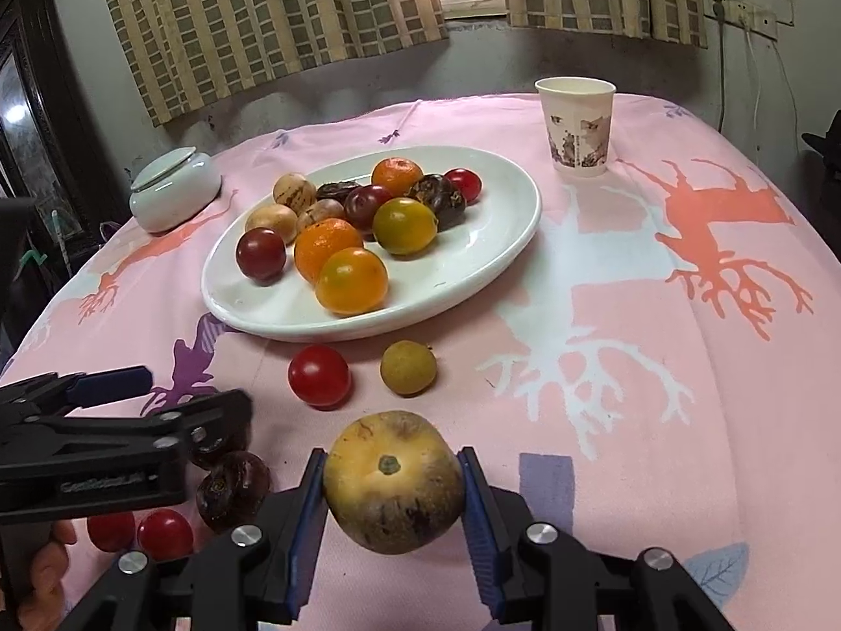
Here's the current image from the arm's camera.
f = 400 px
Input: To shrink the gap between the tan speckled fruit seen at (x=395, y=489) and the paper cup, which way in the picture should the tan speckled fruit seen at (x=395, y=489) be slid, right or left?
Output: Right
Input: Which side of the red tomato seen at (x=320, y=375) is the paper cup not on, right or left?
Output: Left
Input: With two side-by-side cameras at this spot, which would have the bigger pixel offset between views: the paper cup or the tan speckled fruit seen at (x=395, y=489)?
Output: The tan speckled fruit
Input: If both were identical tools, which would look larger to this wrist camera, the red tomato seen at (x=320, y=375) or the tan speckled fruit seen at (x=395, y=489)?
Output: The tan speckled fruit
